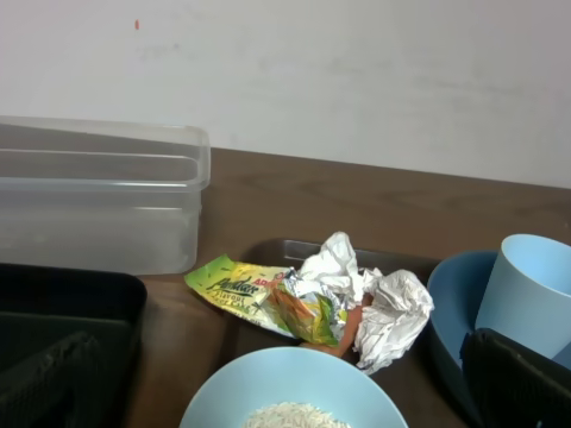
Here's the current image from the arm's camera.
<question>quick q: the point at (307, 316) under 60 cm from the cam?</question>
<answer>Yes.</answer>
<question>The point at (118, 158) vs the point at (58, 401), which is nearer the lens? Reply in plain English.</question>
<answer>The point at (58, 401) is the nearer one.</answer>
<question>Depth reading at the point at (459, 390)? Reply in plain English.</question>
<answer>Around 24.8 cm.</answer>
<question>Estimate the camera's range to the point at (521, 263). Reply in plain English.</question>
<answer>Its depth is about 31.0 cm.</answer>
